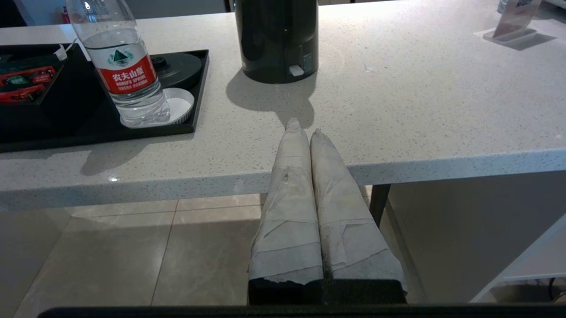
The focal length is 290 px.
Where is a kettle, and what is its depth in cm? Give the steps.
Location: (277, 39)
Edges: (239, 41), (318, 41)
Size in pixels = 318 - 239 = 79 px
Real size ≈ 11.4 cm
Distance from the camera = focal length * real size / size in pixels = 290 * 11.4 / 79 = 41.8 cm
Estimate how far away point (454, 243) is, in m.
0.77
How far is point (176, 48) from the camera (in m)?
0.56
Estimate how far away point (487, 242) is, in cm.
63.3
